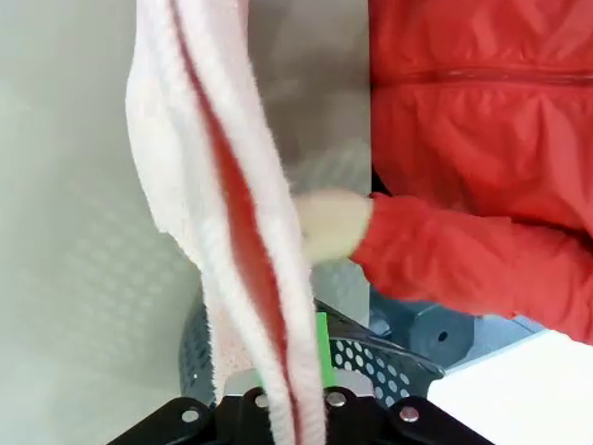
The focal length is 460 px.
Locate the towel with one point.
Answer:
(229, 195)

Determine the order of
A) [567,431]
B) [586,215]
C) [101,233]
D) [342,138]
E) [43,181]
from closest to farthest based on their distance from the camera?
[586,215], [43,181], [101,233], [342,138], [567,431]

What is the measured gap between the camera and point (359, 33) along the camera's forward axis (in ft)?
1.695

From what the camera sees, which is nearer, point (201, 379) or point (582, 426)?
point (201, 379)

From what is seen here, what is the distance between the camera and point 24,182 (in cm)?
41.8

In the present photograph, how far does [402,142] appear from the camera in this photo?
0.520 m

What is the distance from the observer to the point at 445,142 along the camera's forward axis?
0.442 m

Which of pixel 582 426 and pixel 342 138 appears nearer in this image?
pixel 342 138

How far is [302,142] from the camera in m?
0.526

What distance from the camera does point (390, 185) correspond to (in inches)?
22.98

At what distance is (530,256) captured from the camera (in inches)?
14.76

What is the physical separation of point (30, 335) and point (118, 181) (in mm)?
211

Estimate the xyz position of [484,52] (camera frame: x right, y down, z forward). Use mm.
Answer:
(171, -153, 370)

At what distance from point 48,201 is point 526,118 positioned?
46.9 centimetres

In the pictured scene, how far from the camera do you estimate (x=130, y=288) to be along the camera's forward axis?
19.33 inches

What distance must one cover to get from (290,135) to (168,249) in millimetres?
189

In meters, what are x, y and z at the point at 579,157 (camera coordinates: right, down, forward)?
(0.226, -0.052, 0.313)

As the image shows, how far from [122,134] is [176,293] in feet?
0.631
